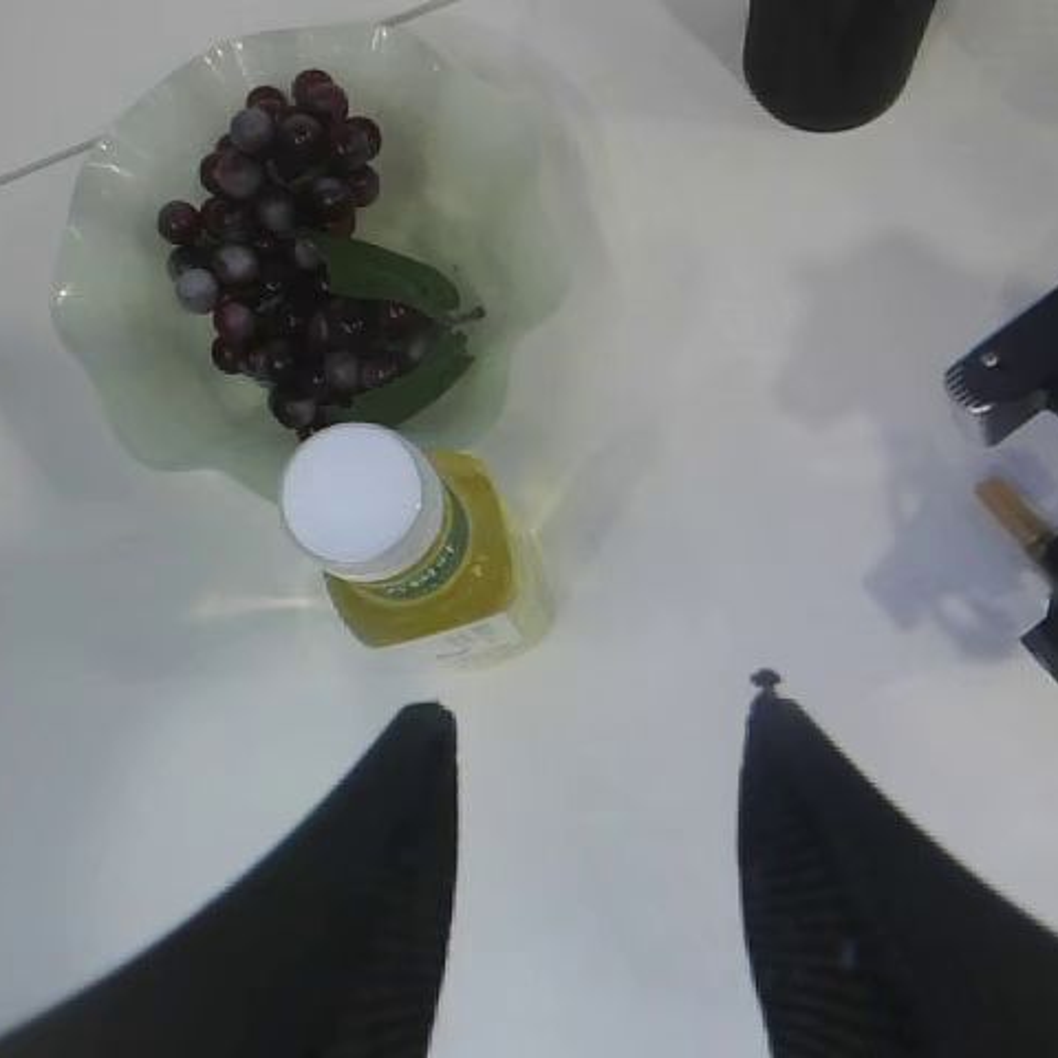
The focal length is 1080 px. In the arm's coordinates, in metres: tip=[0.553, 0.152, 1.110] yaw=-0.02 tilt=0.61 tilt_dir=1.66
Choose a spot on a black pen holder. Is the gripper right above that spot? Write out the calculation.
Black pen holder: at (825, 56)
Where the gripper would land: (643, 760)
Gap right in the picture ≈ 0.079 m
Gap up in the picture ≈ 0.296 m
Picture right, in the arm's axes = (cos(yaw), sin(yaw)) = (cos(-0.02), sin(-0.02)) = (1.000, -0.020)
Picture up, in the arm's axes = (-sin(yaw), cos(yaw)) = (0.020, 1.000)
Move = gap right · picture right + gap up · picture up = 0.079 · (1.000, -0.020) + 0.296 · (0.020, 1.000) = (0.085, 0.294) m
Goal = tip + move = (0.553, 0.152) + (0.085, 0.294) = (0.638, 0.446) m
Distance to move = √(0.085² + 0.294²) = 0.306 m
Lined up (within 0.02 m)? 0.306 ≥ 0.02, so no
